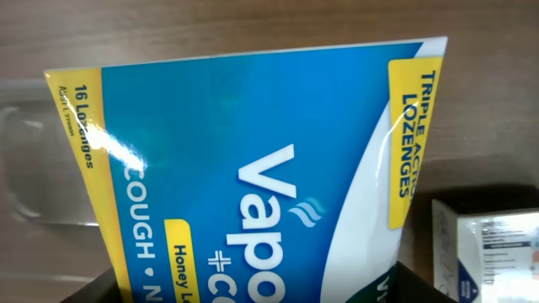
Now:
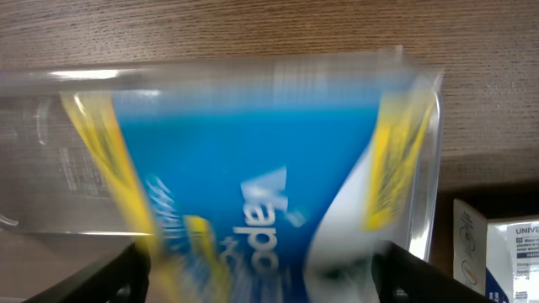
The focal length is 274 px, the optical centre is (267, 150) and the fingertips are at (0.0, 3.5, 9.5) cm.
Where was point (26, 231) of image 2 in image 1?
[46, 221]
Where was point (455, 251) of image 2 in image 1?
[434, 247]
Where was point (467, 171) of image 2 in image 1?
[443, 174]
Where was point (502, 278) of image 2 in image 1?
[472, 267]
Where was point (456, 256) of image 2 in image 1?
[435, 252]
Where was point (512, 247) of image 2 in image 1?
[479, 239]
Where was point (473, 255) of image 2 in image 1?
[448, 248]
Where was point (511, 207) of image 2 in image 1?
[478, 205]
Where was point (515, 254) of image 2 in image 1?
[482, 245]
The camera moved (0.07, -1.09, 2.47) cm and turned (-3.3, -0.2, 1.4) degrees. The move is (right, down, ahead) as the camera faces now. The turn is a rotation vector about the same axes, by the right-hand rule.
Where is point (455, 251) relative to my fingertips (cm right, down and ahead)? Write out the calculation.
Match in image 1: (434, 247)
Lens distortion: small
Without the rotation = (434, 247) rotated by (3.3, 0.2, -1.4) degrees = (434, 226)
Disparity in y = 226 − 251 = -25 px
Pixels from centre = 226 − 150 = 76 px
Depth = (focal length × move down − pixels from centre × move ahead) / disparity = (274 × (-1.09) − 76 × 2.47) / (-25) = (-298.66 − 187.72) / (-25) = -486.38 / (-25) = 19.5 cm
Right of the camera ≈ 13.6 cm
Down from the camera ≈ 7.3 cm
Offset = (right, down, depth) − fingertips = (13.6, 7.3, 19.5) − (0.0, 3.5, 9.5) = (13.6, 3.8, 10.0) cm
Is that point where the fingertips would close? no
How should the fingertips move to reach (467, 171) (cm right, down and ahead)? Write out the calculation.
Match in image 1: (443, 174)
Lens distortion: small
Without the rotation = (443, 174) rotated by (3.3, 0.2, -1.4) degrees = (444, 154)
Disparity in x = 444 − 467 = -23 px
Pixels from centre = 444 − 267 = 177 px
Depth = (focal length × move right − pixels from centre × move ahead) / disparity = (274 × 0.07 − 177 × 2.47) / (-23) = (19.18 − 437.19) / (-23) = -418.01 / (-23) = 18.2 cm
Right of the camera ≈ 13.5 cm
Down from the camera ≈ 1.4 cm
Offset = (right, down, depth) − fingertips = (13.5, 1.4, 18.2) − (0.0, 3.5, 9.5) = (13.5, -2.1, 8.7) cm
Is that point where the fingertips would close? no
